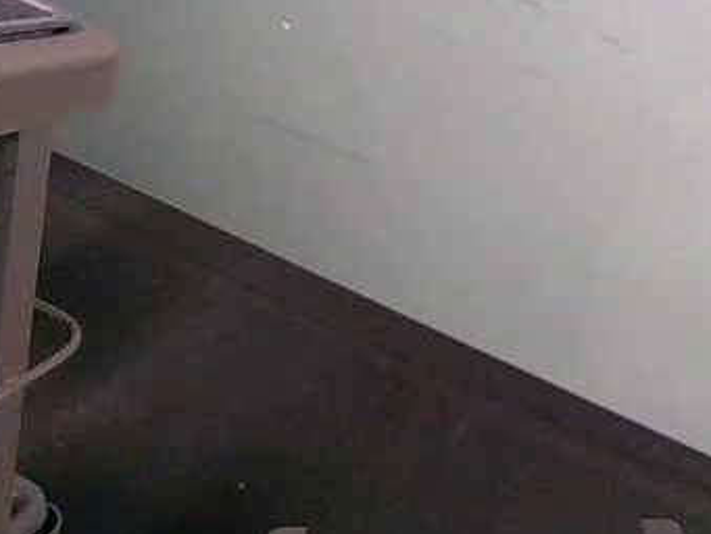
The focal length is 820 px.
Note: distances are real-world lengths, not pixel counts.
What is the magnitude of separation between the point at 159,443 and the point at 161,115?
0.543 metres

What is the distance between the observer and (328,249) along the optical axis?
78.7 cm

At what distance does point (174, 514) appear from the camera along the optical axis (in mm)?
288

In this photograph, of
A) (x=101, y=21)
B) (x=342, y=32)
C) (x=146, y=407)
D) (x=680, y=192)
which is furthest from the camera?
(x=101, y=21)

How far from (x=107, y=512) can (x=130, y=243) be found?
17.2 centimetres

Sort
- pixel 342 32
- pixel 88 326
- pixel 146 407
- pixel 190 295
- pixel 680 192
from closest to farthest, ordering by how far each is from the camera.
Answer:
pixel 146 407, pixel 88 326, pixel 190 295, pixel 680 192, pixel 342 32

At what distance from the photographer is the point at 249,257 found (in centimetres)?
44.6

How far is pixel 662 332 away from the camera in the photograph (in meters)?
0.696

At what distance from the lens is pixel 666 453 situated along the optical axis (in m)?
0.393

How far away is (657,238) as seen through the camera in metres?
0.667

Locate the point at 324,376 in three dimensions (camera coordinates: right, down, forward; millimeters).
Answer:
(-14, 49, 374)

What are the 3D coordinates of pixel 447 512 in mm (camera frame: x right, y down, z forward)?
(36, 96, 321)

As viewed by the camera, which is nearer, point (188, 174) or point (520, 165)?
point (520, 165)

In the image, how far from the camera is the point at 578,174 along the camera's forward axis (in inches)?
26.42

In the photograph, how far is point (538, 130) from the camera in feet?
2.197

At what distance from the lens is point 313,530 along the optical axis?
0.296 m

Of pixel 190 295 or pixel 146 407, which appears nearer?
pixel 146 407

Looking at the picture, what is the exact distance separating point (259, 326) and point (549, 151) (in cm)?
37.0

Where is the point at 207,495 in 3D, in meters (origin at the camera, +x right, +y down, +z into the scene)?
(-0.052, 0.081, 0.298)

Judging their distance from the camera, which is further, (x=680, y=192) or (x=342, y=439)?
(x=680, y=192)

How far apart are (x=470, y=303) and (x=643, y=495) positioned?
0.400 metres

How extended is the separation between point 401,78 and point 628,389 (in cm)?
34.3

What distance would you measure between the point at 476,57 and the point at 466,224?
0.147 m
